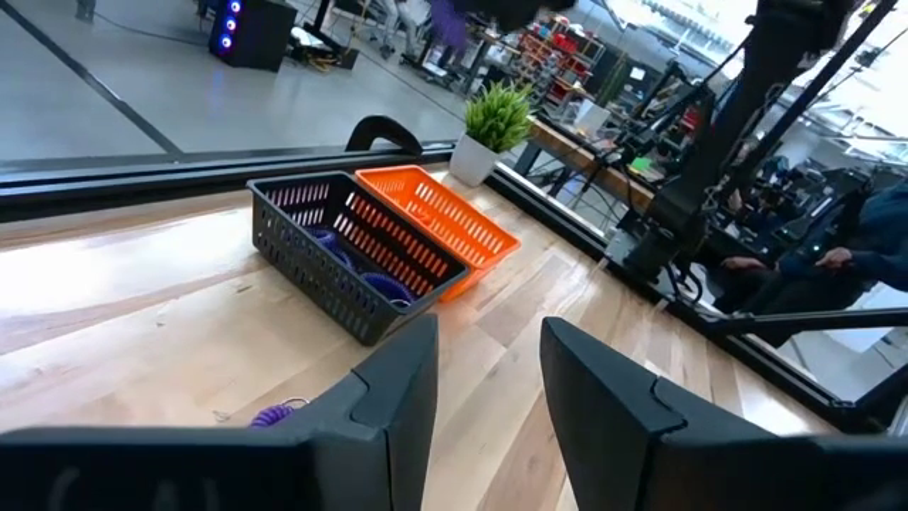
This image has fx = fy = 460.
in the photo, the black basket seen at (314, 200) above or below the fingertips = above
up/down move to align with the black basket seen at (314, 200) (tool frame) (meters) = down by 0.03
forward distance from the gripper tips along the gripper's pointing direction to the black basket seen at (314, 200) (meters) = 0.30
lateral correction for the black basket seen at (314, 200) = left
